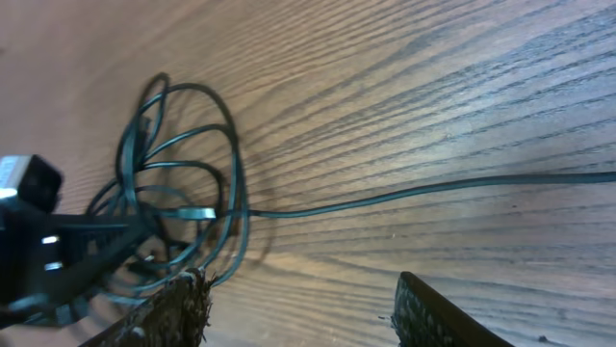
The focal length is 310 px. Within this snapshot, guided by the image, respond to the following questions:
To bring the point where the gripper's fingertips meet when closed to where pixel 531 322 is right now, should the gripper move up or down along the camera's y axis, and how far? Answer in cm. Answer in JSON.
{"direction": "down", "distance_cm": 3.3}

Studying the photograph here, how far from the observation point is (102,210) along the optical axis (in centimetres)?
37.4

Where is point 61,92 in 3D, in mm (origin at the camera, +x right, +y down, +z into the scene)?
(-357, -117, 452)

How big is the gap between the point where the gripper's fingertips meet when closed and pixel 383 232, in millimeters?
95

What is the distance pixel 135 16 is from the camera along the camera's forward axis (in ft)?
1.076

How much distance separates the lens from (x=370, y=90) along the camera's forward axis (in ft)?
0.595

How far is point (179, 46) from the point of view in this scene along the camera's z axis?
285mm

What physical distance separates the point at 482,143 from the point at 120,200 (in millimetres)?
324

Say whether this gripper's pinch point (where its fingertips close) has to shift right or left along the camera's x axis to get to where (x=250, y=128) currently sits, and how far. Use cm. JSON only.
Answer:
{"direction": "left", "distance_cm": 4.1}

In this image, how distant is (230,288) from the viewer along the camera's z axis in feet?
0.832

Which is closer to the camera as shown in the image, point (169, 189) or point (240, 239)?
point (240, 239)

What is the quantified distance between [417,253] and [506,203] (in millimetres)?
50

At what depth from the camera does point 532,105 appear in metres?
0.138

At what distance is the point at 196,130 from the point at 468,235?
0.223m

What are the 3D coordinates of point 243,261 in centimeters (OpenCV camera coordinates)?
(-4.8, 7.0, 24.4)

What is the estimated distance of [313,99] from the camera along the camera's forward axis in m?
0.204

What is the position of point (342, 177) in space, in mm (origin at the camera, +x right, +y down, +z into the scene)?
(23, 4, 193)

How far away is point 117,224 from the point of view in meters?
0.240

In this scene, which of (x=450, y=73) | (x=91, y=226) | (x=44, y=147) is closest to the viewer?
(x=450, y=73)

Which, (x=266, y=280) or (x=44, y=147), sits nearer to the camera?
(x=266, y=280)

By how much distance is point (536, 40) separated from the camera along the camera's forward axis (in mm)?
137

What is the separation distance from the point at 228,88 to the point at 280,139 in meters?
0.068

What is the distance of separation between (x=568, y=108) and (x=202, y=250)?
0.864 feet

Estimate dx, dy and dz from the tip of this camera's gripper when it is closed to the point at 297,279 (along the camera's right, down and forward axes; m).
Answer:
(-0.005, 0.039, 0.120)

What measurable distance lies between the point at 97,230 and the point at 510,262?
27.2cm

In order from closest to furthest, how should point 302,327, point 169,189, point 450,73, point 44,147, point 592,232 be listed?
1. point 592,232
2. point 450,73
3. point 302,327
4. point 169,189
5. point 44,147

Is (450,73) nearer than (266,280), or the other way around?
(450,73)
